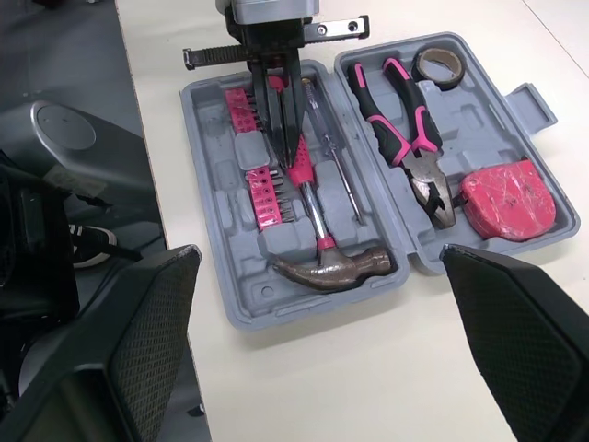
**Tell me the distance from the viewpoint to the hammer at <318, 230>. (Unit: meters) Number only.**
0.243

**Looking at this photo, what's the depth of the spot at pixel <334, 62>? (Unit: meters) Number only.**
0.298

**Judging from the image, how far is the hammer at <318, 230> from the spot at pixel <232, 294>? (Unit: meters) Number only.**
0.070

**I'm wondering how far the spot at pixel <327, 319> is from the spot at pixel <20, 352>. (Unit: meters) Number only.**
0.250

